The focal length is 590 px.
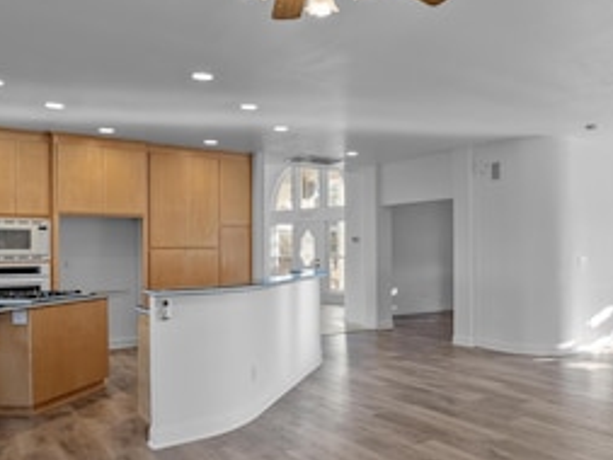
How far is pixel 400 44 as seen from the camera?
4.16 meters

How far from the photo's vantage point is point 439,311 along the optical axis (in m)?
12.4

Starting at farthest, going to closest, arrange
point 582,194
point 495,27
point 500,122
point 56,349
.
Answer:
point 582,194 > point 500,122 > point 56,349 > point 495,27

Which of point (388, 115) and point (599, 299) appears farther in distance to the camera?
point (599, 299)

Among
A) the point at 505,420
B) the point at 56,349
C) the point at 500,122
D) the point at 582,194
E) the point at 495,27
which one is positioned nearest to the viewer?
the point at 495,27

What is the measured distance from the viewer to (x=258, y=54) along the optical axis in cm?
443

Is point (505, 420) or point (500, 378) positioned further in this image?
point (500, 378)

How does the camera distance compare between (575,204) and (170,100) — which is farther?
(575,204)

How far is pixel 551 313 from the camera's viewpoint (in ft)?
24.6

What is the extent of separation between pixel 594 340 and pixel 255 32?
654 cm

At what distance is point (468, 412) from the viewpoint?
480 centimetres

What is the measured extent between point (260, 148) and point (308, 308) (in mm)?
2655

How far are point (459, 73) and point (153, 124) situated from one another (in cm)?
359

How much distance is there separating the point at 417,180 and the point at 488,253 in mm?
1896

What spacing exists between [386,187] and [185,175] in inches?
138

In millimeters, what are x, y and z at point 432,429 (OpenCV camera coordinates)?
(998, 1557, 4368)

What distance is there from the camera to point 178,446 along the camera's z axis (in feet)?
13.9

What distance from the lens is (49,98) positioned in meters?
5.86

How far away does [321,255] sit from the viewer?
13.3 metres

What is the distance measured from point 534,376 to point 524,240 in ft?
7.29

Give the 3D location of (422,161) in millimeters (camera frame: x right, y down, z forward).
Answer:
(1932, -1058, 9469)

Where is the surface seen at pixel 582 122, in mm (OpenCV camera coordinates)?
(3209, -1214, 6616)

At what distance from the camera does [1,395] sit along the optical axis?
17.3 ft
